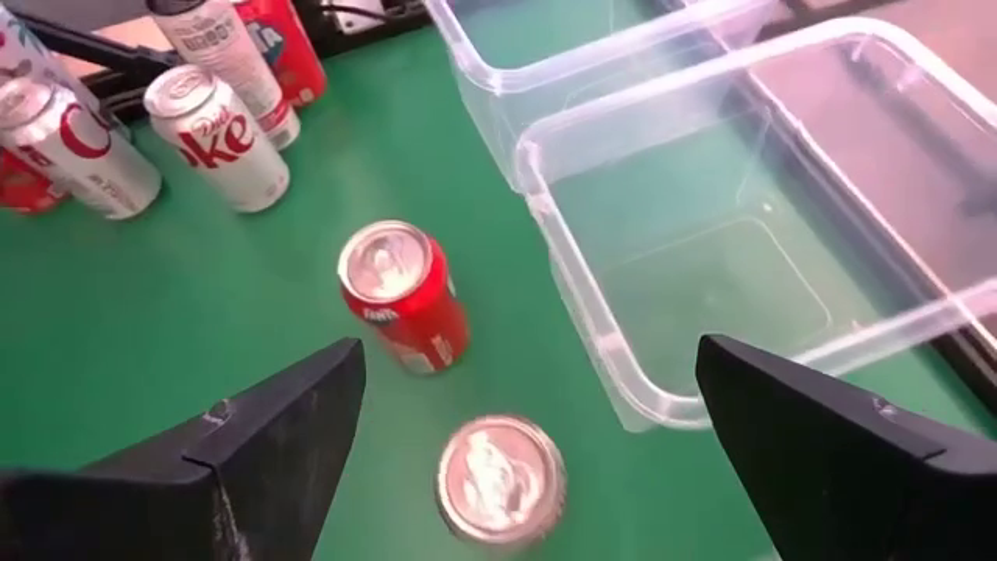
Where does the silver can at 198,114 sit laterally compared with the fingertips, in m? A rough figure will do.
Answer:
Just about 0.24 metres to the left.
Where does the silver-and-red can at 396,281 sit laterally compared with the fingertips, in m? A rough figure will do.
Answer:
Just about 0.07 metres to the left.
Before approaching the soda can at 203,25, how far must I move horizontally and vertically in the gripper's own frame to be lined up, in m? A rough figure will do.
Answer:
The in-plane displacement from the gripper axis to the soda can at 203,25 amounts to 0.24 metres to the left and 0.10 metres up.
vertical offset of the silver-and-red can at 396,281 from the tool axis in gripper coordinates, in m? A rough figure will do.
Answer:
It's 0.05 metres down.
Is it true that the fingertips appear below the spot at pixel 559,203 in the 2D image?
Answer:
Yes.
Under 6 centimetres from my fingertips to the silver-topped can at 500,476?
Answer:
no
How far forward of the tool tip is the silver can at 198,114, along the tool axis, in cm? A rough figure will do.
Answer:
That'd be 30 centimetres.
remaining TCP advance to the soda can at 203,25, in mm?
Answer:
Something like 330 millimetres.
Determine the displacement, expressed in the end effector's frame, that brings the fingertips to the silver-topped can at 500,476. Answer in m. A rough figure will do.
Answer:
It's 0.01 metres to the left, 0.11 metres down and 0.09 metres forward.
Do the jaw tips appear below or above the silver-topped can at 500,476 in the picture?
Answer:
In the picture, the jaw tips are above the silver-topped can at 500,476.
